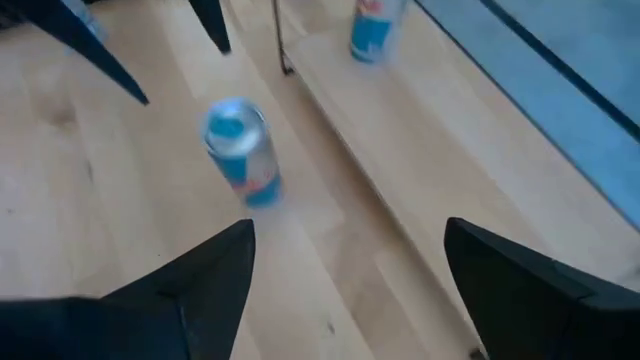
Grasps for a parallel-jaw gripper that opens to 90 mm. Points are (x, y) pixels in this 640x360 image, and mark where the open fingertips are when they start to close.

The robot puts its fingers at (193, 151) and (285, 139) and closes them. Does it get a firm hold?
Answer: Yes

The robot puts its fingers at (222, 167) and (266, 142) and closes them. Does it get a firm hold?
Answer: No

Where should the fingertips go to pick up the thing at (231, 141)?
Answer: [[197, 159], [279, 130]]

